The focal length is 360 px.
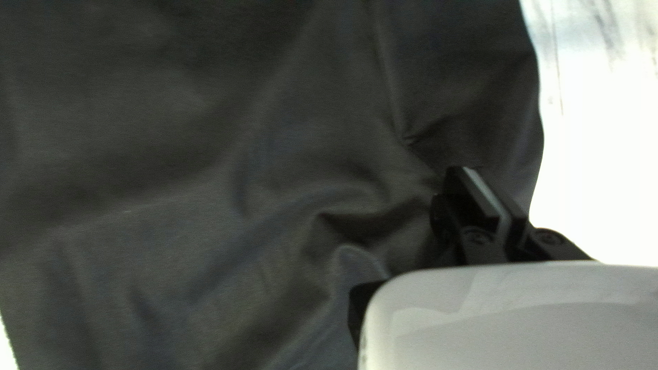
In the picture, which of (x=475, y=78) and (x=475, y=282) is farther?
(x=475, y=78)

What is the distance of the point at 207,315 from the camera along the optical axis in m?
0.20

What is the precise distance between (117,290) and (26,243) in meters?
0.05

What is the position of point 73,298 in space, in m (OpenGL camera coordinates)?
(-0.124, -0.057, -0.181)

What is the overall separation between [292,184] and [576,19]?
0.22m

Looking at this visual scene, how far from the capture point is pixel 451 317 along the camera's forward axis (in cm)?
6.7

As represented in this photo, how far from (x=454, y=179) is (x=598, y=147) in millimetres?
177

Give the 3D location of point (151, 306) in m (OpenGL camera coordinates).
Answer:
(-0.088, -0.063, -0.188)

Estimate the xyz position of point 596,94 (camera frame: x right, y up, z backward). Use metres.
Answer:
(0.187, 0.062, -0.245)

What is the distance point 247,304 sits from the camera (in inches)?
7.82

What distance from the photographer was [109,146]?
0.593 feet

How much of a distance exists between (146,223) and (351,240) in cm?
10.7

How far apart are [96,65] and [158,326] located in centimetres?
13.6

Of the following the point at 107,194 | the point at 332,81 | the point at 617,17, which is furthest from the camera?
the point at 617,17

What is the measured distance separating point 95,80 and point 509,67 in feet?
0.76

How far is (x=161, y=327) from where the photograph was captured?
190 millimetres

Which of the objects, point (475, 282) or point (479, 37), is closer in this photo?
point (475, 282)

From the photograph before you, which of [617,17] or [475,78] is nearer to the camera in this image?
[475,78]

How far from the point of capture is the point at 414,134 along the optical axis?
214 millimetres

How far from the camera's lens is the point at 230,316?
0.20m

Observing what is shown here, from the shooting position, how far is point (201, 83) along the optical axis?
18.9cm

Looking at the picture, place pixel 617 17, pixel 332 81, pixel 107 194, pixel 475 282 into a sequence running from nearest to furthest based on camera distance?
pixel 475 282
pixel 107 194
pixel 332 81
pixel 617 17

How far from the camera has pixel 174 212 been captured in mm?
185
